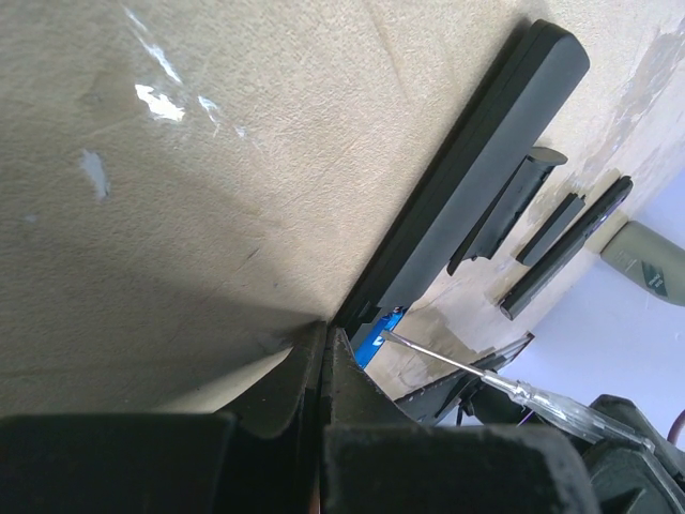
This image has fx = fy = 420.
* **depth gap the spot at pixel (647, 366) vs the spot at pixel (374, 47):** 625 mm
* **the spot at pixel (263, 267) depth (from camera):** 105 mm
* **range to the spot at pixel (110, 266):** 74 mm
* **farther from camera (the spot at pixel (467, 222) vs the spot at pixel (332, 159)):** The spot at pixel (467, 222)
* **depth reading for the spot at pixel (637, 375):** 715 mm
